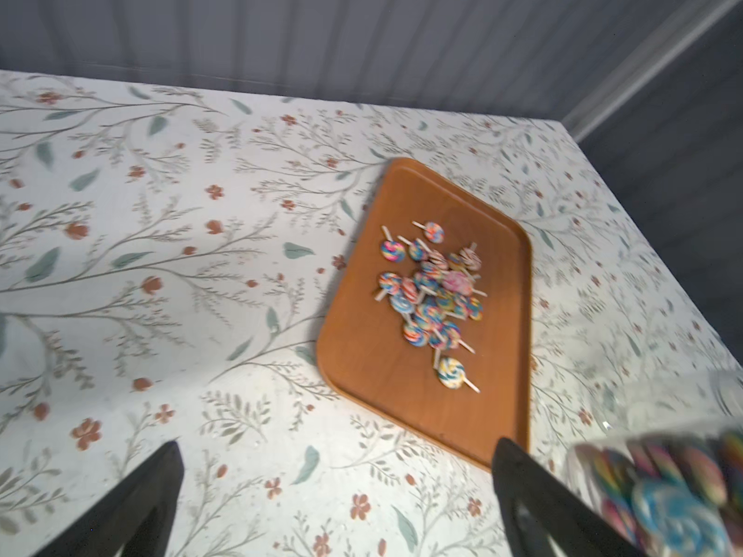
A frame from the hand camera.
Q: Must the end effector translate rightward to align with the brown tray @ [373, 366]? Format: JSON
A: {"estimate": true}
Q: In which lateral direction, left or right, does the floral table cover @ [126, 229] sit relative to the gripper? Format: JSON
A: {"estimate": "left"}
Q: How far away along the pointing direction is the brown tray from the gripper fingertips, in cm? Format: JSON
A: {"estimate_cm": 15.9}
